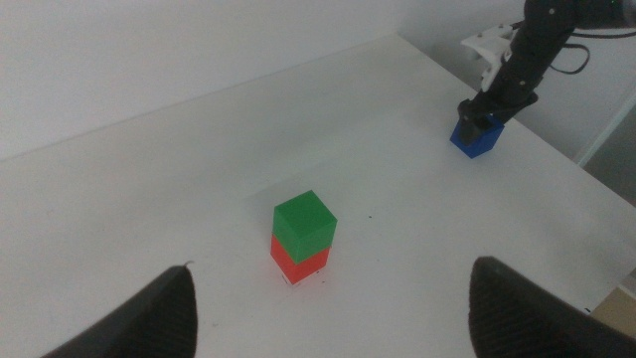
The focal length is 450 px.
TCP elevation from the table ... 15 inches
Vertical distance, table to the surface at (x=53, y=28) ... 6 inches
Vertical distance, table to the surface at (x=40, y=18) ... 7 inches
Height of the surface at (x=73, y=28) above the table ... 6 inches
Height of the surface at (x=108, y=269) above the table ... 0 inches
